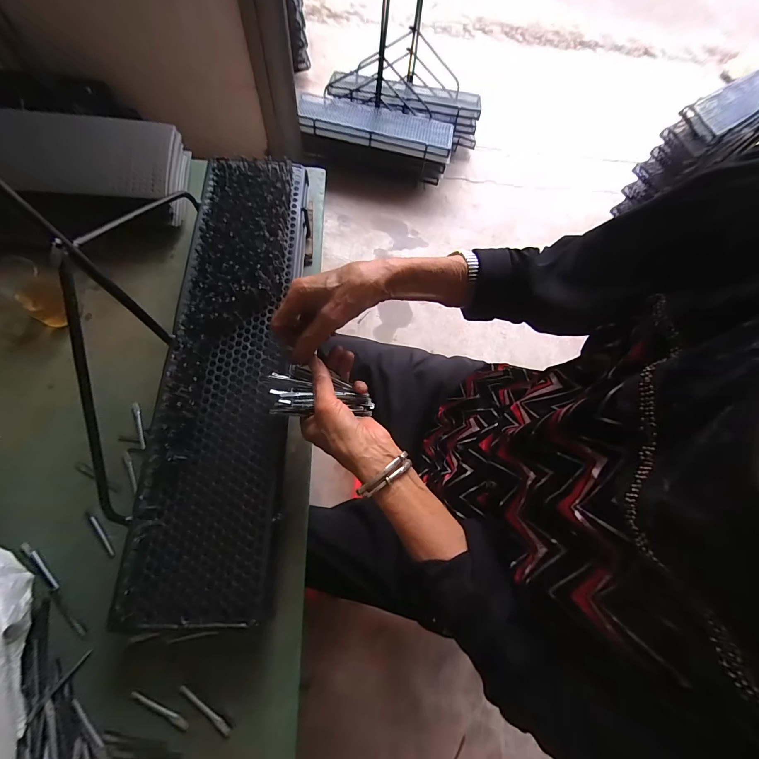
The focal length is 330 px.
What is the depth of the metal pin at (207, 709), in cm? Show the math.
Edges: (181, 685), (230, 734)
True span ≈ 7.3 cm
Span in pixels = √((230 − 181)² + (734 − 685)²) = 69 px
Distance = focal length × true span ÷ span in pixels = 330 × 7.3 ÷ 69 = 34.9 cm
